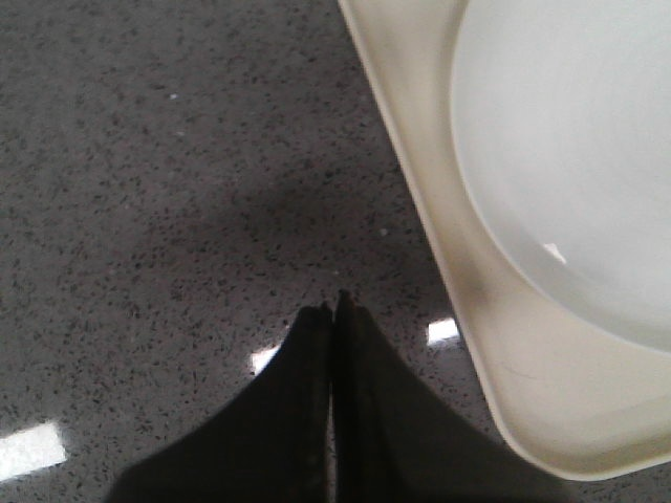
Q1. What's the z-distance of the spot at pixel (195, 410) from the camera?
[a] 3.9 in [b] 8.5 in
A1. [b] 8.5 in

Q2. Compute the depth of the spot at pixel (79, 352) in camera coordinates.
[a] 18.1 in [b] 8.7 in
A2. [b] 8.7 in

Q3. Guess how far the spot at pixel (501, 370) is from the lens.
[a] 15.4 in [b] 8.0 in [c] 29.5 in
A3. [b] 8.0 in

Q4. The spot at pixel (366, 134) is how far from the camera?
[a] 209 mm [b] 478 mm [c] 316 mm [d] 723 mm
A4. [a] 209 mm

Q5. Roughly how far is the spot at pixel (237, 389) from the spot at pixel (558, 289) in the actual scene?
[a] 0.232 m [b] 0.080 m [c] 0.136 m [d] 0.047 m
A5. [c] 0.136 m

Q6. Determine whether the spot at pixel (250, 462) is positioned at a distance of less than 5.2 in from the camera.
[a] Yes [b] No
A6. [a] Yes

